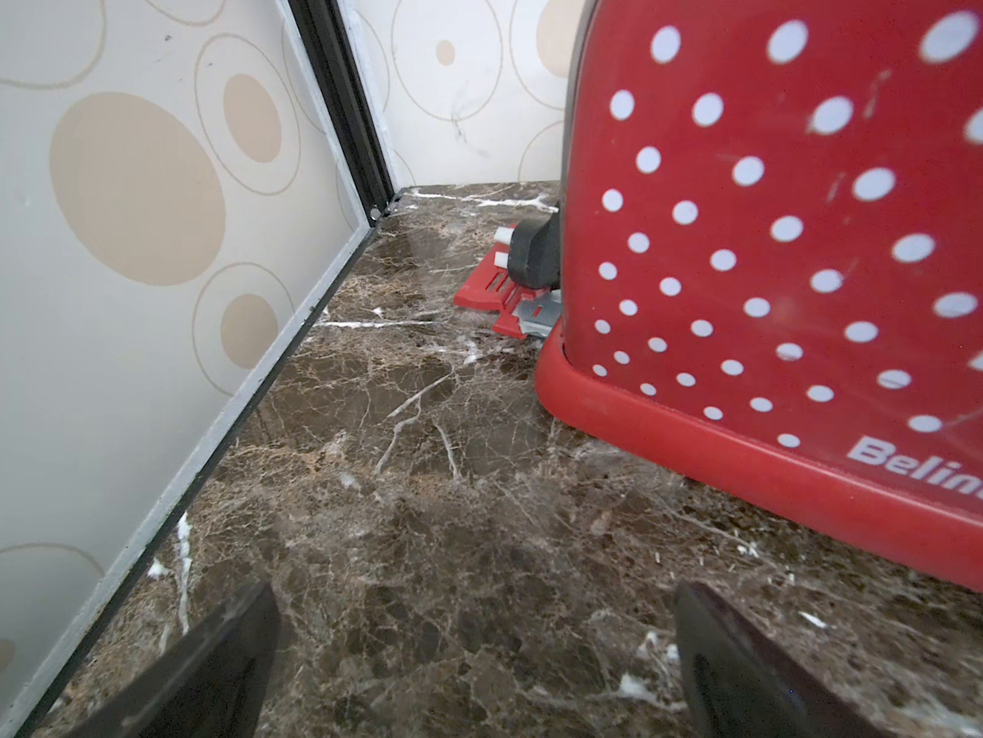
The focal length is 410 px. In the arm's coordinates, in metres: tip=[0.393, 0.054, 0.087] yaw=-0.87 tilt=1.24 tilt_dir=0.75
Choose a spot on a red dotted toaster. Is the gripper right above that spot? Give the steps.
Red dotted toaster: at (813, 256)
Spot straight below the gripper: (506, 672)
Error right in the picture ~ 0.093 m
Error up in the picture ~ 0.062 m
Picture right, in the arm's axes = (cos(yaw), sin(yaw)) = (cos(-0.87), sin(-0.87)) = (0.645, -0.764)
Picture up, in the arm's axes = (-sin(yaw), cos(yaw)) = (0.764, 0.645)
Move = error right * picture right + error up * picture up = 0.093 * (0.645, -0.764) + 0.062 * (0.764, 0.645) = (0.107, -0.031) m
Goal = tip + move = (0.393, 0.054) + (0.107, -0.031) = (0.500, 0.023) m
Distance to move = sqrt(0.107**2 + (-0.031)**2) = 0.111 m
Lined up (within 0.02 m)? 0.111 >= 0.02, so no
